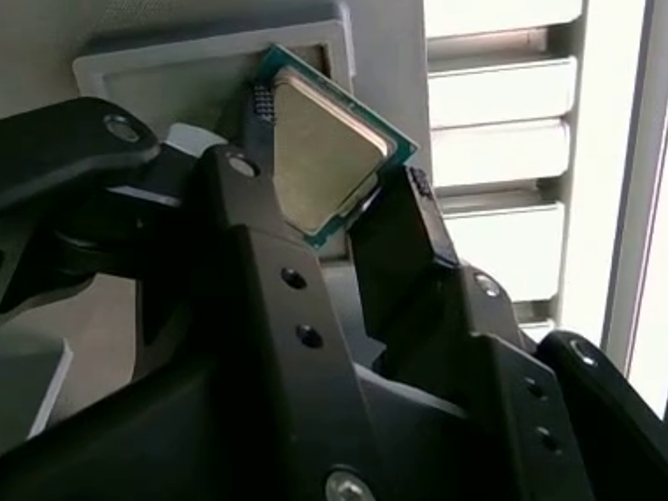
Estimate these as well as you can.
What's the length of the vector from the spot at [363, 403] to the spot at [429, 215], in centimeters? 7.2 centimeters
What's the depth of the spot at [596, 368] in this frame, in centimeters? 11.7 centimeters
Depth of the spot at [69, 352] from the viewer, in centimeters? 19.9 centimeters
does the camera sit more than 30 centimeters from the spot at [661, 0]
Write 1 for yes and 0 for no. 0
